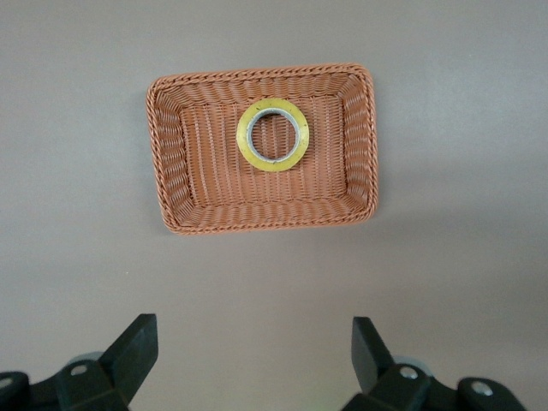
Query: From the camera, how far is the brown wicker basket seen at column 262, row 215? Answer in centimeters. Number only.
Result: 56.0
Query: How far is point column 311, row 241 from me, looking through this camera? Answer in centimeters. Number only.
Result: 60.3
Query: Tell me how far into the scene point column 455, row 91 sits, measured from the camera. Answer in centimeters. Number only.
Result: 56.5
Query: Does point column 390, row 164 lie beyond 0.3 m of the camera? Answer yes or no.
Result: yes
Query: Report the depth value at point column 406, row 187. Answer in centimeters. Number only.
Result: 59.0
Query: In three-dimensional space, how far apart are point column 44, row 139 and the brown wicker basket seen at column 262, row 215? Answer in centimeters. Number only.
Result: 40.1
